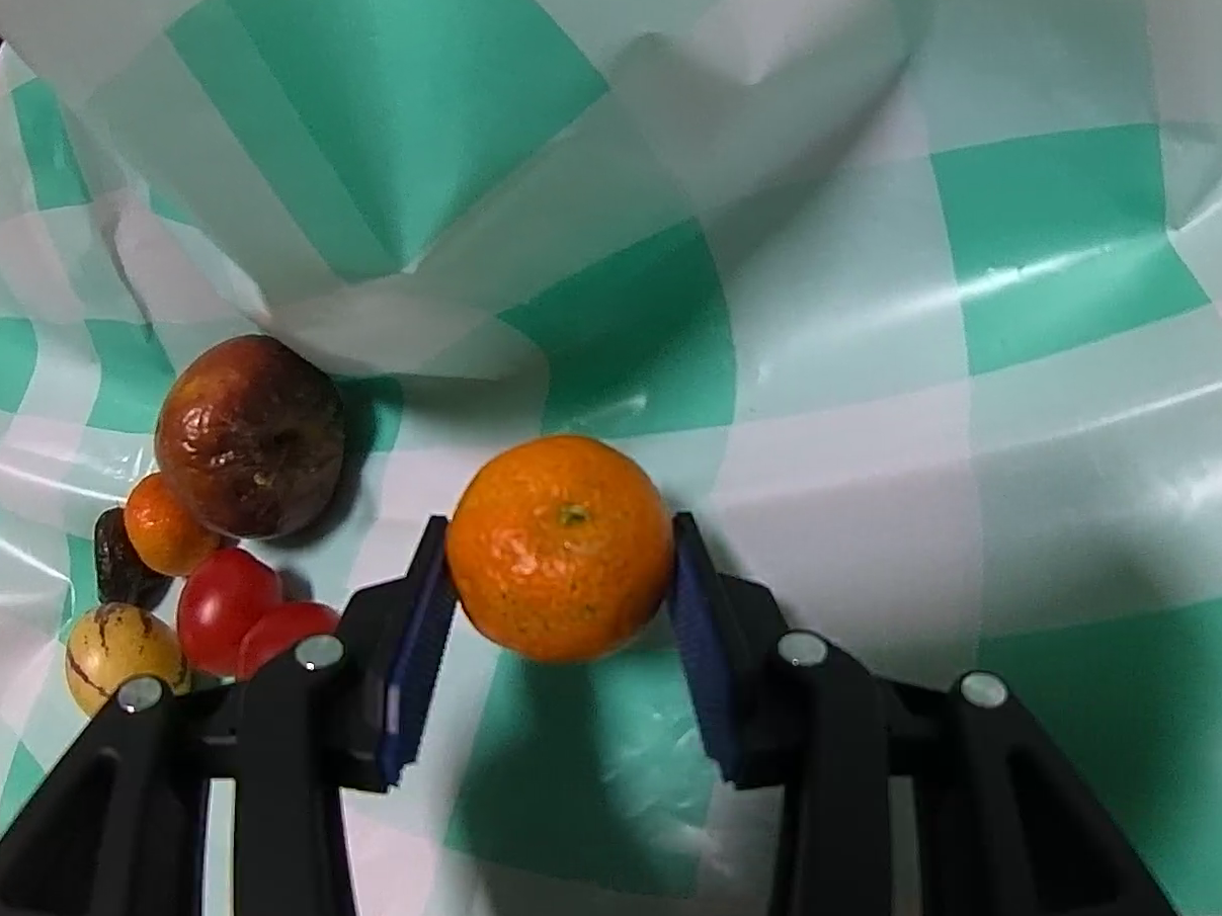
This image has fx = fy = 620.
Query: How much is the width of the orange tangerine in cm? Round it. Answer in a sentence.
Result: A grasp on the orange tangerine requires a jaw opening of about 4 centimeters.
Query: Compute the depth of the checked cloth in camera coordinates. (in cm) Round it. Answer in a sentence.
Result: The camera sees the checked cloth at a depth of 8 centimeters.
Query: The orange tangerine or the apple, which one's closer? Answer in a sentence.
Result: Between the orange tangerine and the apple, the nearer to the camera turns out to be the orange tangerine.
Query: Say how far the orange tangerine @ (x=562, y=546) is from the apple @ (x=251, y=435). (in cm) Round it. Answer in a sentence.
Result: The actual distance between the orange tangerine and the apple is close to 11 centimeters.
